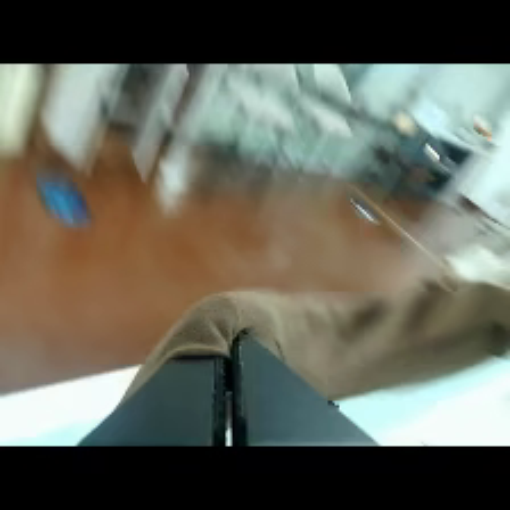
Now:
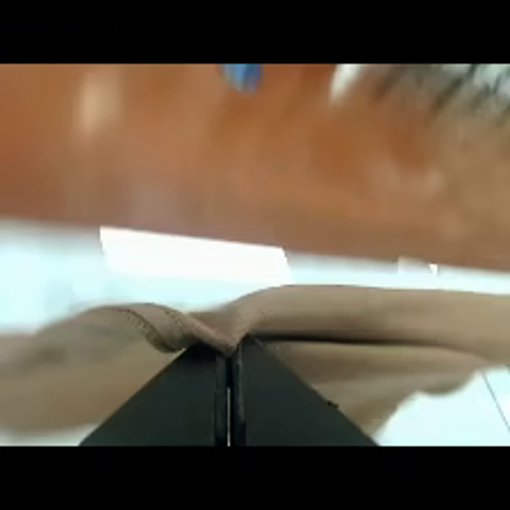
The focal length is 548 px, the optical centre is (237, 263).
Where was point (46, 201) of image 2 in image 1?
out of view
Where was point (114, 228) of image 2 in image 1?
out of view
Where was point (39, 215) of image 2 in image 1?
out of view
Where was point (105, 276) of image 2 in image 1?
out of view
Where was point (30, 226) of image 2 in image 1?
out of view
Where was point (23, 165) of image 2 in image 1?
out of view
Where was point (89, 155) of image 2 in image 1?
out of view
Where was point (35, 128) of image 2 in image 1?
out of view
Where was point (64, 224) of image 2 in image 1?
out of view
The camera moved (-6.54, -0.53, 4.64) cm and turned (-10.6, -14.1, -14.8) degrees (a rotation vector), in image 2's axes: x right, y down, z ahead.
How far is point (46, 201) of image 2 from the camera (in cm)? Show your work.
Match in image 1: out of view, so can't triangulate
Depth ≈ 70.6 cm
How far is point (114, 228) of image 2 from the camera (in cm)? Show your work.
Match in image 1: out of view, so can't triangulate
Depth ≈ 74.6 cm
